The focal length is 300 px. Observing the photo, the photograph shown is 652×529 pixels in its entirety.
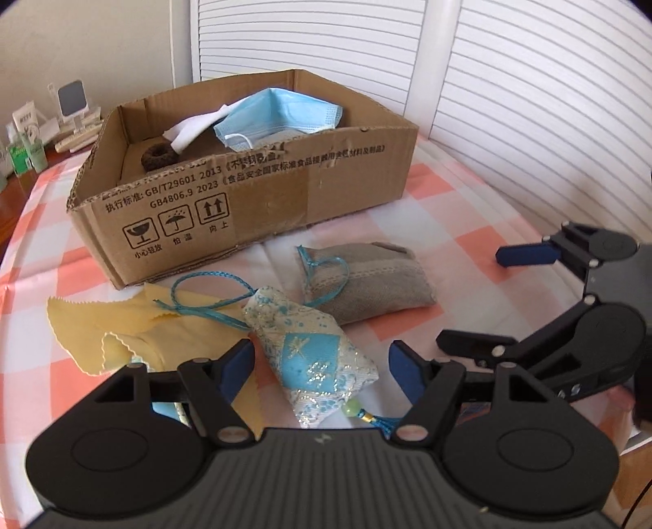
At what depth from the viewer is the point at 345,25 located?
41.6 centimetres

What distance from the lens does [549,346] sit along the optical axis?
4.64 inches

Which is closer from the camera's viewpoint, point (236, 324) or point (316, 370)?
point (316, 370)

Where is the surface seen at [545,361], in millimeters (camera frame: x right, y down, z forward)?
(103, 40, 108)

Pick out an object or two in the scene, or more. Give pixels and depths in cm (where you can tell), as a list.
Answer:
- white tissue [192, 130]: 25.7 cm
- brown ring [159, 157]
- grey fabric pouch [367, 281]: 18.4 cm
- blue-and-white embroidered sachet [314, 354]: 13.4 cm
- yellow cloth [135, 326]
- blue face mask [281, 118]: 29.5 cm

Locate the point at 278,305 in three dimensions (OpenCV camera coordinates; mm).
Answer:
(-23, 16, 155)

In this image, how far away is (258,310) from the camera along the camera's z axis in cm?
15.4

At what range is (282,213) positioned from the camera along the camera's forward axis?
210 millimetres

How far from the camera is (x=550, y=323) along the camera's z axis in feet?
0.41

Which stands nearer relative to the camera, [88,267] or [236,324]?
[236,324]

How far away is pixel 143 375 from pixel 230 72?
2.823 ft

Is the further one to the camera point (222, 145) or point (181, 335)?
point (222, 145)

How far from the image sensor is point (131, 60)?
59.7 cm

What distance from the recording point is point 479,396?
87 millimetres

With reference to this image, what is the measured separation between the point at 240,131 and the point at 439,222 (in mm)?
199

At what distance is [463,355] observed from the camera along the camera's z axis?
0.16 m

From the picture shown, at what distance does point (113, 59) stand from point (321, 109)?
808mm

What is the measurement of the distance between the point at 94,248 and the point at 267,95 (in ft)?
0.74
